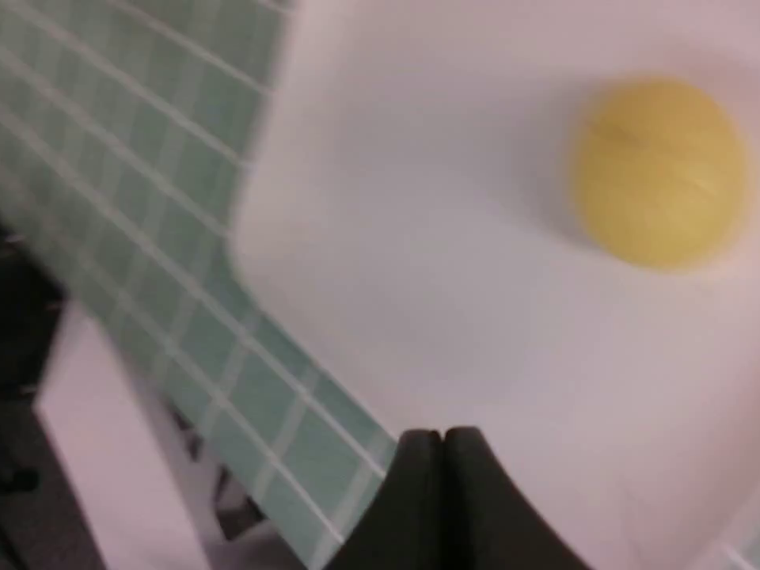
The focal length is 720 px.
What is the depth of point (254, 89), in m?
0.40
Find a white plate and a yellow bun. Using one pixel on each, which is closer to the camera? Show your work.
White plate: pixel (446, 261), depth ≈ 31.7 cm
Yellow bun: pixel (660, 172), depth ≈ 22.3 cm
Compare the depths: 22.3 < 31.7
Closer to the camera: yellow bun
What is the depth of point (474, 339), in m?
0.31
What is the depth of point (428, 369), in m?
0.32
